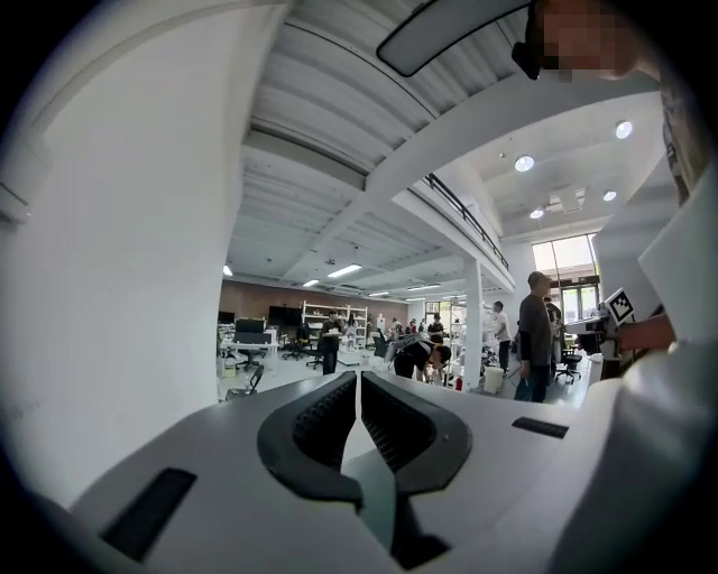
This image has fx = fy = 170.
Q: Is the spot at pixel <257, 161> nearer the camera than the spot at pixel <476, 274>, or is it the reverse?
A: The spot at pixel <257, 161>.
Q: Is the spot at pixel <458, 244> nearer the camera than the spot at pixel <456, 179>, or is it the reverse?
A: The spot at pixel <458, 244>.
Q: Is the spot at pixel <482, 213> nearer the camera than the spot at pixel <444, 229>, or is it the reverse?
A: The spot at pixel <444, 229>.
